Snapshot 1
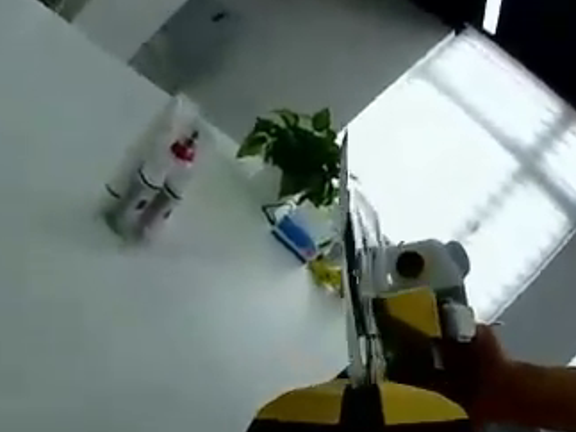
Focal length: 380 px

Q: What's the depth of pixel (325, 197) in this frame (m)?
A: I'd estimate 1.31 metres.
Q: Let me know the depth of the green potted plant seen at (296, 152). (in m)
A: The green potted plant seen at (296, 152) sits about 1.23 metres away.
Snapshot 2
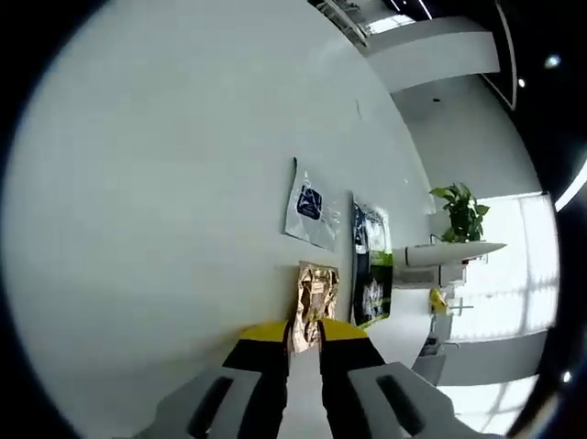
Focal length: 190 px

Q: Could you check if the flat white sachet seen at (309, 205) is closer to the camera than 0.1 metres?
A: No
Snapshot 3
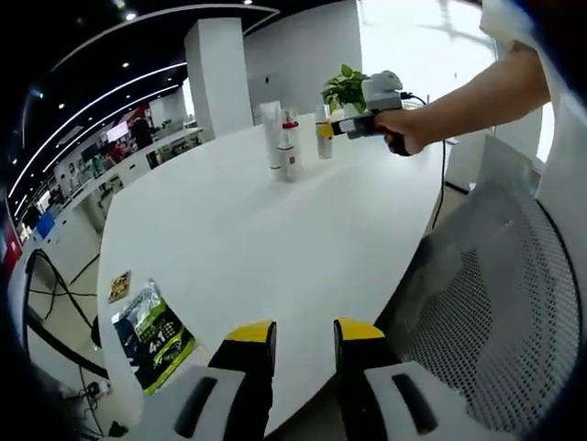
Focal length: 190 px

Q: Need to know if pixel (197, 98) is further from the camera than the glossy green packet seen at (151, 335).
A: Yes
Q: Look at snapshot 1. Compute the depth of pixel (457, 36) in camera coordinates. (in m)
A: 2.63 metres or so.
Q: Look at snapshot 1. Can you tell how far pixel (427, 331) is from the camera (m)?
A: That's 0.17 metres.
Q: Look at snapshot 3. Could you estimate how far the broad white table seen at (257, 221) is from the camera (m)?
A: Looks like 0.33 metres.
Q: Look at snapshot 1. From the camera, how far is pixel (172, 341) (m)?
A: Estimated at 0.37 metres.
